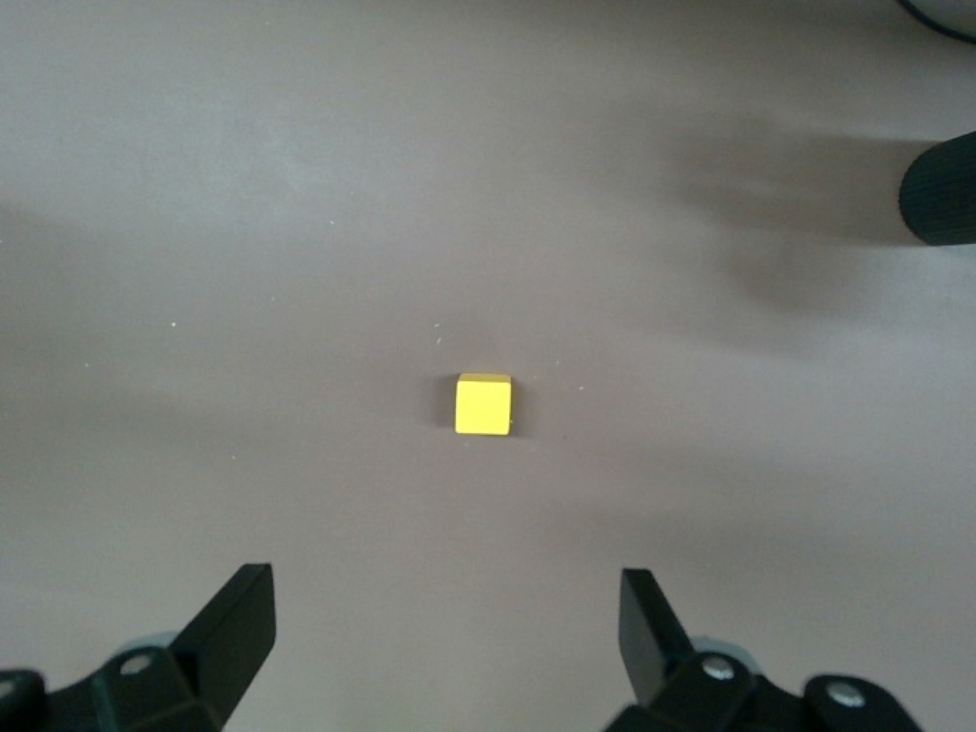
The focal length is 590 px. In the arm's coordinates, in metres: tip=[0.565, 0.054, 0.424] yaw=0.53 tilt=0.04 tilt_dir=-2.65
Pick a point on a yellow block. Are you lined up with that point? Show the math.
Yellow block: pixel (482, 412)
Spot straight below the gripper: (491, 386)
Offset right in the image ≈ -0.008 m
Offset up in the image ≈ -0.023 m
Image right, in the arm's axes = (cos(yaw), sin(yaw)) = (cos(0.53), sin(0.53)) = (0.863, 0.506)
Image up, in the arm's axes = (-sin(yaw), cos(yaw)) = (-0.506, 0.863)
Move = offset right × image right + offset up × image up = -0.008 × (0.863, 0.506) + (-0.023) × (-0.506, 0.863) = (0.005, -0.024) m
Target = tip + move = (0.565, 0.054) + (0.005, -0.024) = (0.570, 0.030) m
Distance to move = √(0.005² + (-0.024)²) = 0.025 m
Lined up (within 0.02 m)? 0.025 ≥ 0.02, so no
